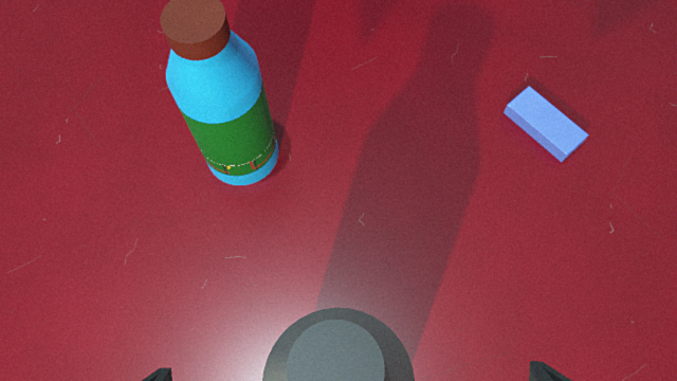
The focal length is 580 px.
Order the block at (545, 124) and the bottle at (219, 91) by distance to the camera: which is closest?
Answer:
Should be the bottle.
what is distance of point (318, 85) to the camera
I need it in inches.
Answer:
Depth: 16.4 in.
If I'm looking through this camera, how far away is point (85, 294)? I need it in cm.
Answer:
It's roughly 36.0 cm from the lens.
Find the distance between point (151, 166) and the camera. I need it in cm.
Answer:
Looks like 39.4 cm.
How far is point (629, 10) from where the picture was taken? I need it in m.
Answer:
About 0.438 m.
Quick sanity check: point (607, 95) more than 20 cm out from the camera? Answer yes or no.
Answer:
Yes.
